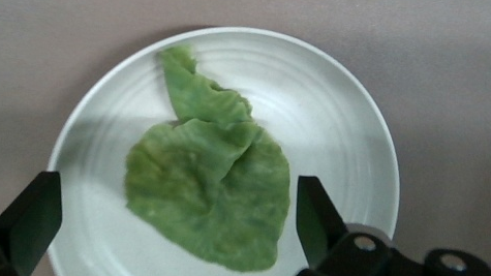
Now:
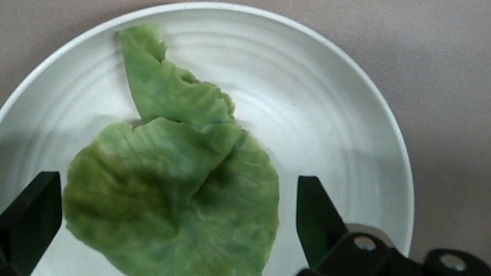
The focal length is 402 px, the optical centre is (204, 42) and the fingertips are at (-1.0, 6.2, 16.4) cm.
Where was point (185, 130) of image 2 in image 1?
[213, 128]
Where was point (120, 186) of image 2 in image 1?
[164, 173]
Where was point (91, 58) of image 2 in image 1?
[137, 73]
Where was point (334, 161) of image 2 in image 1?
[334, 151]
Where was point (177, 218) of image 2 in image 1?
[209, 198]
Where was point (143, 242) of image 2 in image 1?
[184, 216]
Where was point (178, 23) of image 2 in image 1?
[206, 43]
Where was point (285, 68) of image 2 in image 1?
[292, 76]
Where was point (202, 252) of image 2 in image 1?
[229, 225]
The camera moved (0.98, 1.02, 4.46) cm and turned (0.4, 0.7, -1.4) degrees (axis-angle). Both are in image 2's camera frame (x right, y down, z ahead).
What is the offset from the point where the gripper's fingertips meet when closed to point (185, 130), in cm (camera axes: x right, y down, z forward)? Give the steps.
Match in image 1: (213, 128)
Lens distortion: small
Corrected for the turn = (213, 128) rotated by (-0.4, -0.7, 1.4) degrees = (206, 131)
Shift in x = 206 - 185 = 21 px
Pixels from centre = 206 - 204 = 2 px
Depth = (focal length · move right - pixels from centre · move ahead) / shift = (402 · 0.98 - 2 · 4.46) / 21 = (393.96 - 8.92) / 21 = 385.04 / 21 = 18.3 cm
Right of the camera = (x - centre x) · depth / focal length = (185 - 204) · 18.3 / 402 = -0.9 cm
Down from the camera = (y - centre y) · depth / focal length = (130 - 42) · 18.3 / 402 = 4.0 cm
From the fingertips = (right, down, depth) - fingertips = (-0.9, 4.0, 18.3) - (-1.0, 6.2, 16.4) = (0.1, -2.2, 1.9) cm
Between the fingers? no
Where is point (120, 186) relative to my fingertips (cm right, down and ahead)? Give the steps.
Match in image 1: (164, 173)
Lens distortion: small
Corrected for the turn = (164, 173) rotated by (-0.4, -0.7, 1.4) degrees = (156, 175)
Shift in x = 156 - 120 = 36 px
Pixels from centre = 156 - 204 = -48 px
Depth = (focal length · move right - pixels from centre · move ahead) / shift = (402 · 0.98 - (-48) · 4.46) / 36 = (393.96 - (-214.08)) / 36 = 608.04 / 36 = 16.9 cm
Right of the camera = (x - centre x) · depth / focal length = (120 - 204) · 16.9 / 402 = -3.5 cm
Down from the camera = (y - centre y) · depth / focal length = (186 - 42) · 16.9 / 402 = 6.1 cm
From the fingertips = (right, down, depth) - fingertips = (-3.5, 6.1, 16.9) - (-1.0, 6.2, 16.4) = (-2.5, -0.1, 0.5) cm
Between the fingers? maybe
